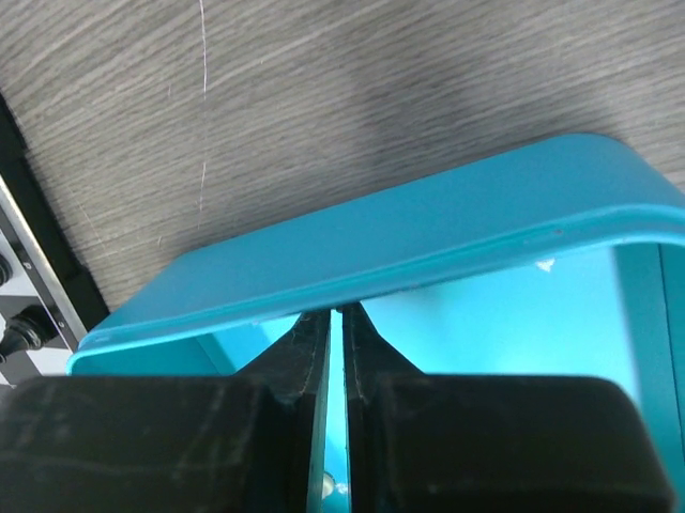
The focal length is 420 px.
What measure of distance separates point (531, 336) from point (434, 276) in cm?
8.3

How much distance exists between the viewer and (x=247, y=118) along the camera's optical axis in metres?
0.14

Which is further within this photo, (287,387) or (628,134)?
(628,134)

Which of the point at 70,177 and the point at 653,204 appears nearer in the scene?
the point at 653,204

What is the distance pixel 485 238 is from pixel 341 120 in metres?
0.07

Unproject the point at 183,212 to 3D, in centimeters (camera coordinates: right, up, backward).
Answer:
(-6.3, 1.7, -16.4)

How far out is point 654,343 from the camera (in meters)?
0.14

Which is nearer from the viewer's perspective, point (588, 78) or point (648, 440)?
point (648, 440)

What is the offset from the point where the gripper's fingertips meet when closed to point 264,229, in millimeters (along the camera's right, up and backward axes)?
(-27, 28, -7)

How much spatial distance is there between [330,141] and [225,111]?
37 mm

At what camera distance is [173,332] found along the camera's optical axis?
0.370 ft

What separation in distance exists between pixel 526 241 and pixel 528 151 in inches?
1.85

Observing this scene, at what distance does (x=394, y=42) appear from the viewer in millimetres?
117

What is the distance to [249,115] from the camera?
13.8 cm

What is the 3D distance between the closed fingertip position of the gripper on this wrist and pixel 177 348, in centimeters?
8.0

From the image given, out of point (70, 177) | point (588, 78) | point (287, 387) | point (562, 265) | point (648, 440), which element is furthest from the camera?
point (70, 177)

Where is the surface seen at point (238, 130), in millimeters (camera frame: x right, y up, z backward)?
(-36, 42, -141)

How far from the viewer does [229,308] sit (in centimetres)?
11.1

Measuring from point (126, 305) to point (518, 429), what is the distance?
0.472ft

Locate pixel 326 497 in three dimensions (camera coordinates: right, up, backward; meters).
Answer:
(-0.010, -0.137, -0.236)

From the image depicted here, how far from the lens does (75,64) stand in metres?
0.14

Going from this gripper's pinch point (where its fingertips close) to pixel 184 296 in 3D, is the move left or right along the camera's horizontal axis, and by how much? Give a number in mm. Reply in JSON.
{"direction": "left", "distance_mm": 47}

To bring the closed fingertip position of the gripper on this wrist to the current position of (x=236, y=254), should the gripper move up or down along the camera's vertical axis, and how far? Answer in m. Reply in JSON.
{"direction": "up", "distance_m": 0.018}

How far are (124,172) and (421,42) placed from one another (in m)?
0.12

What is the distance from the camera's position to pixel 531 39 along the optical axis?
0.355 ft

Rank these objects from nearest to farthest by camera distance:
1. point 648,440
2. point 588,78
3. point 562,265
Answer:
point 648,440, point 588,78, point 562,265

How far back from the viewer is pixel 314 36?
0.12 m
